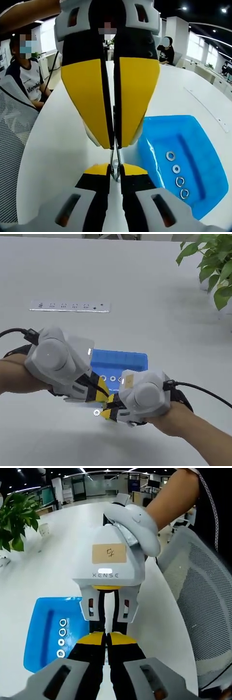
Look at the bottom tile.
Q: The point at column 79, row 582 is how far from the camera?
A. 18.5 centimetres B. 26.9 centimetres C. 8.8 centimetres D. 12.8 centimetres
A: C
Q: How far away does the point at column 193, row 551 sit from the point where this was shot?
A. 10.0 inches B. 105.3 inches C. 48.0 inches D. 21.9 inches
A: A
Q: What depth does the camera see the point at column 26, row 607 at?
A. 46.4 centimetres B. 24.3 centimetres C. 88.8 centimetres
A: B
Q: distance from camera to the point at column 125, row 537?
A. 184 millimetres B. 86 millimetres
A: B
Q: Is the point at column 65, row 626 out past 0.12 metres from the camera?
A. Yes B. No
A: A
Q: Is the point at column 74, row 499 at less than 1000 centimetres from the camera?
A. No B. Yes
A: B
